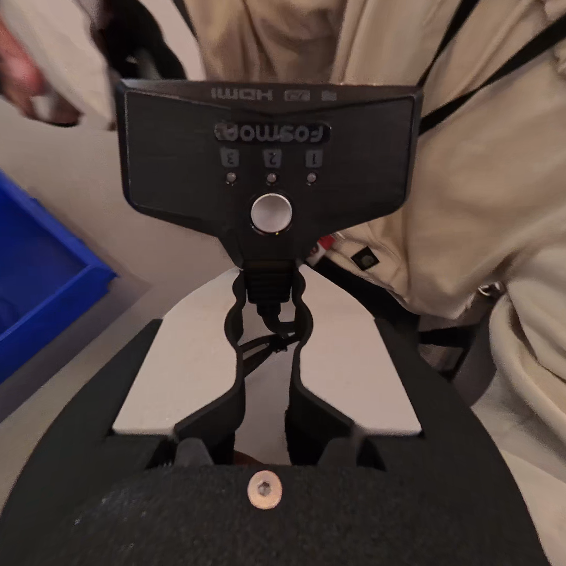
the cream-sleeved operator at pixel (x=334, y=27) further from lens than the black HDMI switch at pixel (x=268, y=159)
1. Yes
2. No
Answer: 1. Yes
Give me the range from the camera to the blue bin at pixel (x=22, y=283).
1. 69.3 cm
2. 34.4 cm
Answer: 2. 34.4 cm
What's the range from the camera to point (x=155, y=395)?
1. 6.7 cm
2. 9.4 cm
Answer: 1. 6.7 cm
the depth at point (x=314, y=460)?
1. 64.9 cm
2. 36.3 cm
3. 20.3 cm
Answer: 2. 36.3 cm
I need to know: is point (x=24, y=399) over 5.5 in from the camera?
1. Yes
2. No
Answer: 1. Yes
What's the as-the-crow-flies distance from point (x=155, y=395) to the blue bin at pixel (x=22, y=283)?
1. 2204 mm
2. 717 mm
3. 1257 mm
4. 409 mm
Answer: 4. 409 mm
